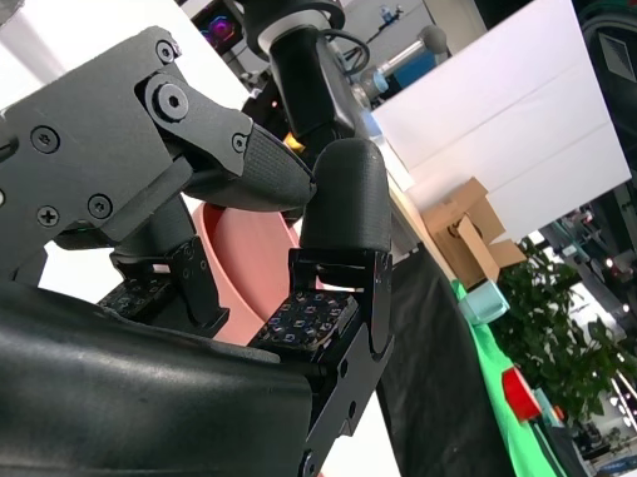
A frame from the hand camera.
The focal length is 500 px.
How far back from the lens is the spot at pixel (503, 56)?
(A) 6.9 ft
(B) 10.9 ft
(A)
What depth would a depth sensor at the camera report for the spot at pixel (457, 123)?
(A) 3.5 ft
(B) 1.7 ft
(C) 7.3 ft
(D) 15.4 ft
(C)
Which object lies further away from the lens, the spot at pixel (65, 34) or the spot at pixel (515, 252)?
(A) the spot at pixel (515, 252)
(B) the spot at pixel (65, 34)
(A)
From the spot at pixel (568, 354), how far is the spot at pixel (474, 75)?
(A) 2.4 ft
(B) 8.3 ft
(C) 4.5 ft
(B)
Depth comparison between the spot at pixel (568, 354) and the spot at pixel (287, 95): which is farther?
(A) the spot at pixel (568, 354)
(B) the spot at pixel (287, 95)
(A)
